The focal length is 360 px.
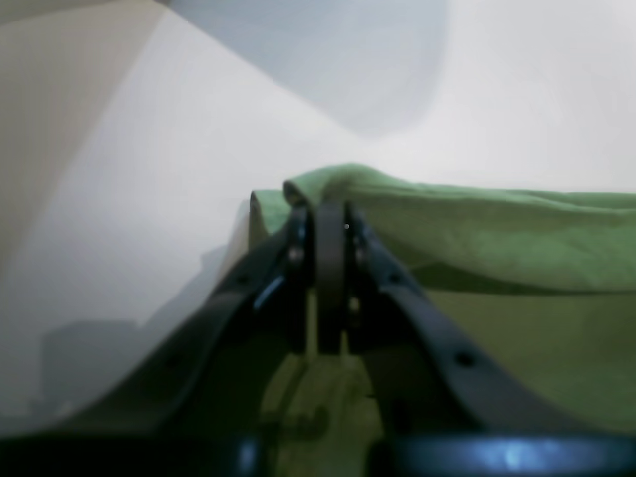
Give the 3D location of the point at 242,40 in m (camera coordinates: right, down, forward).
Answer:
(-0.047, -0.124, 0.226)

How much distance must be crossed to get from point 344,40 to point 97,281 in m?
0.21

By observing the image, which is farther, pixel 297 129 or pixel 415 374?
pixel 297 129

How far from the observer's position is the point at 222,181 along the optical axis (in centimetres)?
22.0

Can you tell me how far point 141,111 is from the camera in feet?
0.72

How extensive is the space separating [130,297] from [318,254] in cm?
16.0

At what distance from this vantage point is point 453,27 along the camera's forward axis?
23.4 cm

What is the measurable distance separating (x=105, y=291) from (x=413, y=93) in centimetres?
22.4

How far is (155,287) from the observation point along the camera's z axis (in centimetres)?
21.4

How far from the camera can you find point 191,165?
22.0 cm

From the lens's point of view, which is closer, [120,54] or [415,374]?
[415,374]

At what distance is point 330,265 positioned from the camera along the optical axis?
0.10 m

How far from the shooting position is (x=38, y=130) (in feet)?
0.71

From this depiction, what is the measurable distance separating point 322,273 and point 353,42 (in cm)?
18.7

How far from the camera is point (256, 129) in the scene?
0.733 ft

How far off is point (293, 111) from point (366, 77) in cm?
5.2

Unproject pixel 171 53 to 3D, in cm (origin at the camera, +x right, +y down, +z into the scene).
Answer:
(-9.0, -11.4, 22.3)

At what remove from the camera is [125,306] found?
0.21 metres

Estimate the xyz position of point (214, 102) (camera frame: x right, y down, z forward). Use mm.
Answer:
(-64, -84, 223)

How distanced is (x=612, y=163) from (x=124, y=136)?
0.31 m

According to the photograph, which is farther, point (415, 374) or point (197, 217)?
point (197, 217)
